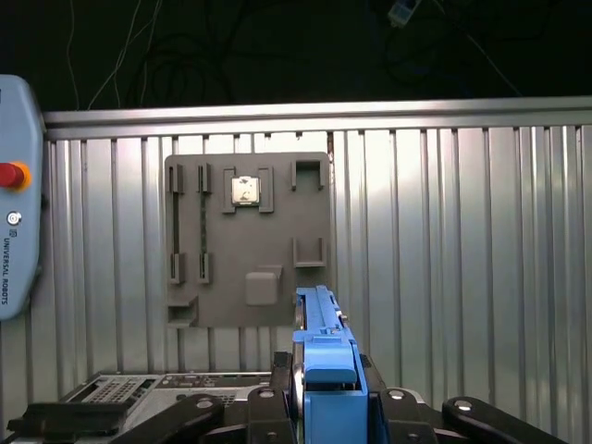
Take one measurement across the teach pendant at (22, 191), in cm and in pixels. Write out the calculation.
Physical size ~ 28.2 cm
Opposite edges: (22, 80), (22, 311)
Size in the image = 311 - 80 = 231 px
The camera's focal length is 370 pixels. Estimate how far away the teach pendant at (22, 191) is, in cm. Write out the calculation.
Depth = focal length * physical size / size in the image = 370 * 28.2 / 231 = 45.2 cm
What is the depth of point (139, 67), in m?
1.329
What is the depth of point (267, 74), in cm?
131.8
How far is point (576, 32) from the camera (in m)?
1.317
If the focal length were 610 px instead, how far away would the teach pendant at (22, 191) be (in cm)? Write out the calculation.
Depth = focal length * physical size / size in the image = 610 * 28.2 / 231 = 74.5 cm
